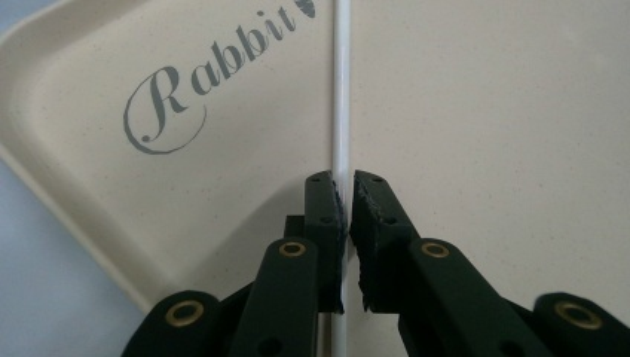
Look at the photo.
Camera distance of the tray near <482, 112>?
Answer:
Looks like 144 mm.
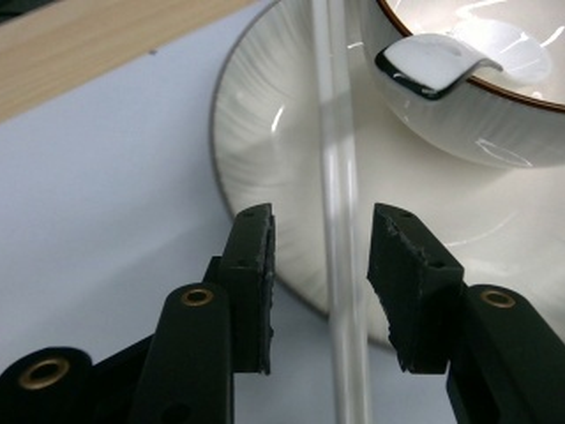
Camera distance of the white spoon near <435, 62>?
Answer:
Looks like 82 mm.
